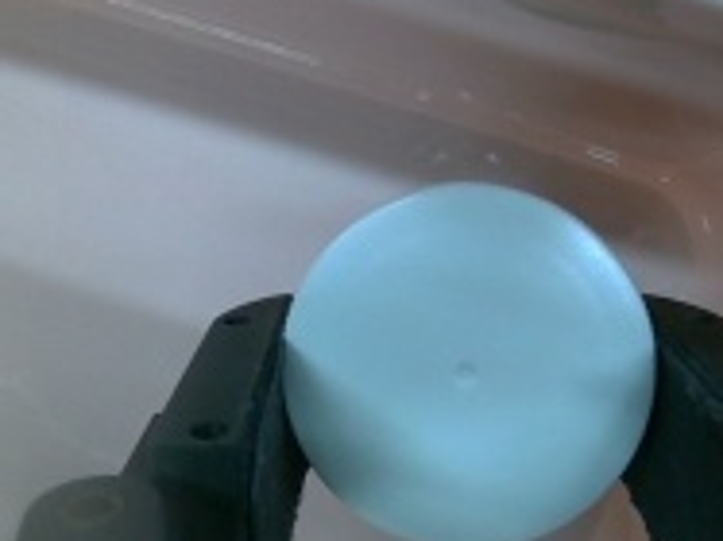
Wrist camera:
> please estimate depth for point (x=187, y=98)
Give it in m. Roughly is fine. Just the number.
0.19
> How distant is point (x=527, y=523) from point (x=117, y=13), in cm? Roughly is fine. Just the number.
15
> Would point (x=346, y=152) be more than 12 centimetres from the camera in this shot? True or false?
true
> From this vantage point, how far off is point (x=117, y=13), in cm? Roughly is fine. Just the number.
19
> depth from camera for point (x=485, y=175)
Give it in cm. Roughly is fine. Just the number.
18
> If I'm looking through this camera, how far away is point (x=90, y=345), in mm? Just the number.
197
